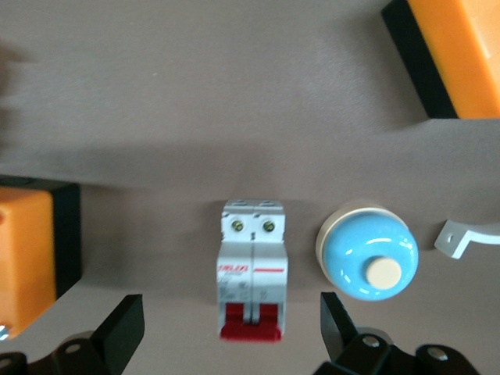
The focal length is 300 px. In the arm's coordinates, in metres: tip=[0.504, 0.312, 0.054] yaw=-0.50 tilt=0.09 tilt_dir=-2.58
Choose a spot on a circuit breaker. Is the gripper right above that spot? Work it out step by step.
Circuit breaker: at (251, 269)
Where the gripper would land: (231, 298)
Gap right in the image ≈ 0.012 m
Gap up in the image ≈ 0.020 m
Image right, in the arm's axes = (cos(yaw), sin(yaw)) = (cos(-0.50), sin(-0.50)) = (0.878, -0.479)
Image up, in the arm's axes = (-sin(yaw), cos(yaw)) = (0.479, 0.878)
Move = gap right × image right + gap up × image up = 0.012 × (0.878, -0.479) + 0.020 × (0.479, 0.878) = (0.020, 0.012) m
Target = tip + move = (0.504, 0.312) + (0.020, 0.012) = (0.524, 0.324) m
Distance to move = √(0.020² + 0.012²) = 0.023 m
Lined up (within 0.02 m)? 0.023 ≥ 0.02, so no
